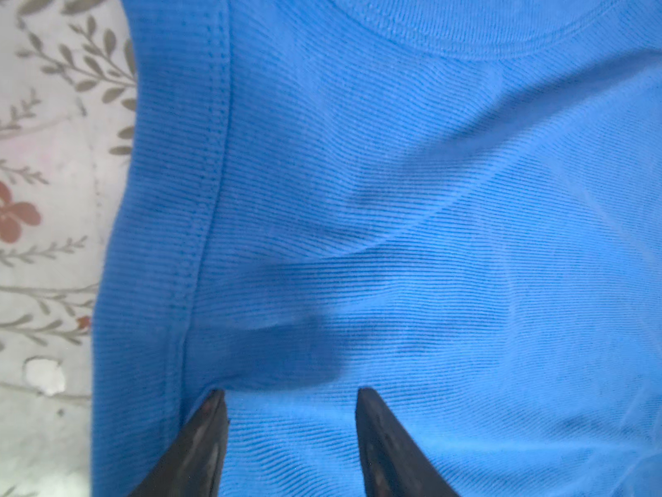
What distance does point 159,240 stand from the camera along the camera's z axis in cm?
7.7

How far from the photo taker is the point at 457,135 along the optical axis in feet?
0.37

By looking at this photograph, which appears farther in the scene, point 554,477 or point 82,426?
point 554,477

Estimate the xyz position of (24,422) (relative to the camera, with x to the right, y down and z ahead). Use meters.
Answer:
(-0.087, 0.047, 0.069)

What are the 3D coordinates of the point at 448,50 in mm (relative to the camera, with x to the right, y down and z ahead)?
(42, -67, 106)

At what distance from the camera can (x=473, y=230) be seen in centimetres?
12.1

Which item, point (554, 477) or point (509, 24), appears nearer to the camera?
point (509, 24)

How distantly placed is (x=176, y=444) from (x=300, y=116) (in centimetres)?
9.0

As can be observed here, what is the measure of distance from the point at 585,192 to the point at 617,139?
0.03 metres

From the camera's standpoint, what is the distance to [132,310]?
0.249ft

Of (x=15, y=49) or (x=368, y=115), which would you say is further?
(x=368, y=115)

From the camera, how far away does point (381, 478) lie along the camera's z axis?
75 mm

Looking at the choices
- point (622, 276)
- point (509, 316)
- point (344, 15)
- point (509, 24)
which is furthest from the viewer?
point (622, 276)

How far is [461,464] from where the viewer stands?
14.4 cm

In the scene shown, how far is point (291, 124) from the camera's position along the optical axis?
0.281ft

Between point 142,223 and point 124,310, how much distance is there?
25 millimetres

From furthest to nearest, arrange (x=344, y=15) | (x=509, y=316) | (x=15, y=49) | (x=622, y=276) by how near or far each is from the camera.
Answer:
(x=622, y=276), (x=509, y=316), (x=344, y=15), (x=15, y=49)

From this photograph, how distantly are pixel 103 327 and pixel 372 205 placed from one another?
92mm

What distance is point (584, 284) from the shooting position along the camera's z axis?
0.525 ft

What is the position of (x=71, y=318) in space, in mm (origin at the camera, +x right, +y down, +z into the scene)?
(-75, 19, 71)

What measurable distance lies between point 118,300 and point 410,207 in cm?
10.0

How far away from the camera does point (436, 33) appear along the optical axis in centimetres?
10.3

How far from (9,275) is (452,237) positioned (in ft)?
0.47
